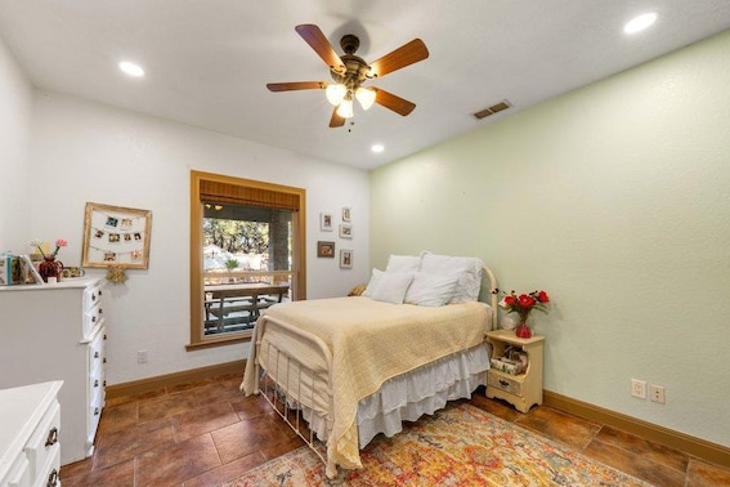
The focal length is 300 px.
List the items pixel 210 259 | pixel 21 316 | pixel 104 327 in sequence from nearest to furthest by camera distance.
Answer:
pixel 21 316, pixel 104 327, pixel 210 259

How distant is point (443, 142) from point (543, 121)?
3.55ft

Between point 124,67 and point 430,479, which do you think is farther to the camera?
point 124,67

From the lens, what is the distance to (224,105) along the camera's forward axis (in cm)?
269

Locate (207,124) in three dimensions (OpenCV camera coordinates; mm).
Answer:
(-1591, -1192, 3045)

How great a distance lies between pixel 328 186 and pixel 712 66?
3.42 meters

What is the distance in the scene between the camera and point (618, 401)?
7.54 ft

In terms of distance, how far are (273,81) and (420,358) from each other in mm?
2371

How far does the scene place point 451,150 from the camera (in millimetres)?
3553

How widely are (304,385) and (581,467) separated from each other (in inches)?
68.7

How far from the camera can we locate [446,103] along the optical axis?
9.14ft

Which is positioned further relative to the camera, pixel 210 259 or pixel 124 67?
pixel 210 259

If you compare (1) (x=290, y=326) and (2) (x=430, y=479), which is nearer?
(2) (x=430, y=479)

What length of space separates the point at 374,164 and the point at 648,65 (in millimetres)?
2817

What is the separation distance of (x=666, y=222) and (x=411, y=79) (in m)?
2.04

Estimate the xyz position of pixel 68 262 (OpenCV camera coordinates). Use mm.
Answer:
(-2493, 160, 2441)

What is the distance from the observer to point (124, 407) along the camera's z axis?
238cm

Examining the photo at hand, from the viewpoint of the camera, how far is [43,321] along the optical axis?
170 cm

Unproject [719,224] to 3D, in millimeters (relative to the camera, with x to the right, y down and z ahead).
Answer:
(2184, -109, 1988)

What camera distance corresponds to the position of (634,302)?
2262mm

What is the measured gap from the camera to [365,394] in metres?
1.78

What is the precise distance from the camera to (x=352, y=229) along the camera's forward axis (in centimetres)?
440

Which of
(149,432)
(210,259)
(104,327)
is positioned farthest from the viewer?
(210,259)
